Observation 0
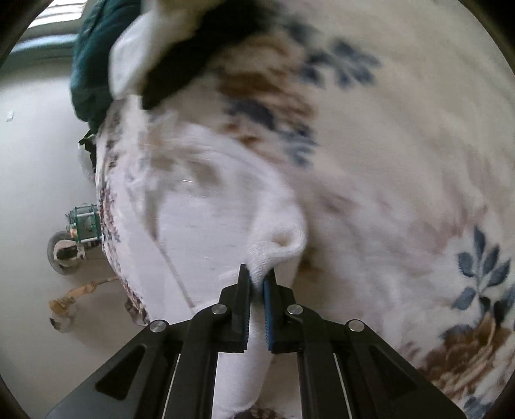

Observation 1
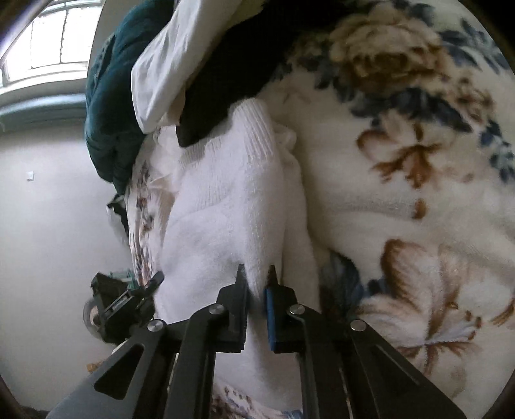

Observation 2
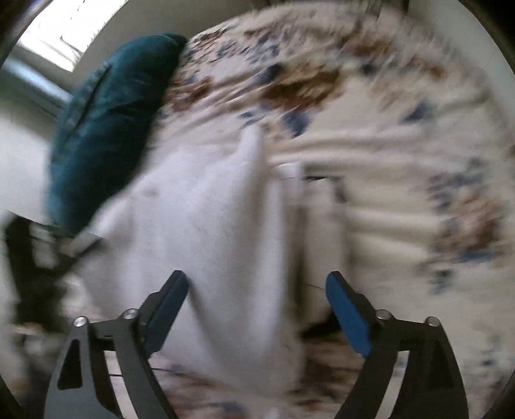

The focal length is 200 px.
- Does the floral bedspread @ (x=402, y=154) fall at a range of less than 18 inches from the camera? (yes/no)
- yes
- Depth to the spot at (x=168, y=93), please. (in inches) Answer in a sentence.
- The z-distance from the camera to the spot at (x=168, y=93) is 14.8 inches.
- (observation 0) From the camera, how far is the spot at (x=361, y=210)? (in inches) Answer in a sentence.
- The scene depth at the spot at (x=361, y=210) is 4.8 inches.
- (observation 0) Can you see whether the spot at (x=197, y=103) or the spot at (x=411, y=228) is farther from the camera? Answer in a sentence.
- Of the spot at (x=197, y=103) and the spot at (x=411, y=228), the one sitting further away is the spot at (x=197, y=103).
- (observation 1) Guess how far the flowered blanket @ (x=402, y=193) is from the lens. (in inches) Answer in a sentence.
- The z-distance from the camera to the flowered blanket @ (x=402, y=193) is 4.0 inches.
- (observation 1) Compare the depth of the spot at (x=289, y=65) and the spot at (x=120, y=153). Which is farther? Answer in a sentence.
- Seen from the camera, of the spot at (x=289, y=65) and the spot at (x=120, y=153) the further one is the spot at (x=120, y=153).
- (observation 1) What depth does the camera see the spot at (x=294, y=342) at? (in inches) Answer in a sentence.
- The camera's distance to the spot at (x=294, y=342) comes out to 2.5 inches.
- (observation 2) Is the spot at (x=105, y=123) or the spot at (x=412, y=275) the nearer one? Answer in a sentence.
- Checking the spot at (x=105, y=123) against the spot at (x=412, y=275), the one with less depth is the spot at (x=412, y=275).
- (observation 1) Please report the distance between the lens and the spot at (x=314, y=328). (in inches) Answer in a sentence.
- In camera coordinates, the spot at (x=314, y=328) has a depth of 2.5 inches.
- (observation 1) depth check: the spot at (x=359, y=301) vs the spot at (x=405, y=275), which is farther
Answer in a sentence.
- Out of the spot at (x=359, y=301) and the spot at (x=405, y=275), the one further from the camera is the spot at (x=359, y=301).
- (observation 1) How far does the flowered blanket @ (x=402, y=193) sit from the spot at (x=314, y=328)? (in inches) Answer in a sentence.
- distance from the spot at (x=314, y=328) to the flowered blanket @ (x=402, y=193) is roughly 4.0 inches
